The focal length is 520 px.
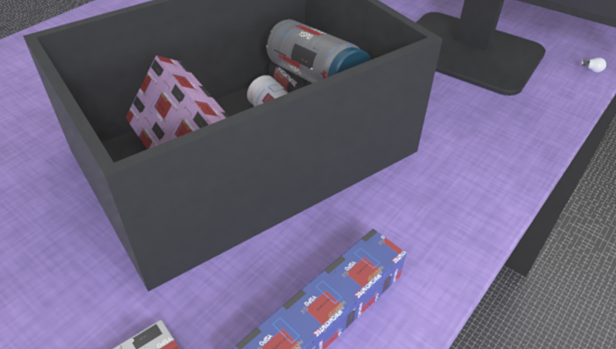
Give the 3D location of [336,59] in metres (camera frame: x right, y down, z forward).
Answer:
(0.033, -0.131, 0.588)

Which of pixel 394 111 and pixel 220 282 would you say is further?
pixel 394 111

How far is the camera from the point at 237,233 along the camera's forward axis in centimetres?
56.4

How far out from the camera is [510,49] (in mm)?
856

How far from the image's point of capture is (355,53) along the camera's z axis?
0.59 metres

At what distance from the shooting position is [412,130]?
0.65m

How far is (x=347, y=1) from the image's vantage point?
66.5 cm

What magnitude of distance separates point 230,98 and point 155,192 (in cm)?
33.4

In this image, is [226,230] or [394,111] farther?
[394,111]

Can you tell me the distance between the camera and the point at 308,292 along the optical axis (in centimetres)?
48.6

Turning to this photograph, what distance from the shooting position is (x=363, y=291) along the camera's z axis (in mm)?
488

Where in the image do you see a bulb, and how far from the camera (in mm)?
[594, 64], 817 mm

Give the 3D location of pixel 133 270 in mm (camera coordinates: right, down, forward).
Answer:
(-186, 103, 552)

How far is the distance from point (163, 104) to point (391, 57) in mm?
274

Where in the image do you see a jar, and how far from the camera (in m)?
(311, 51), 0.618 m

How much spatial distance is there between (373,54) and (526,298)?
3.340 feet

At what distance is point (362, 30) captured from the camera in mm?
664

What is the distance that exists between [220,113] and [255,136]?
122 millimetres
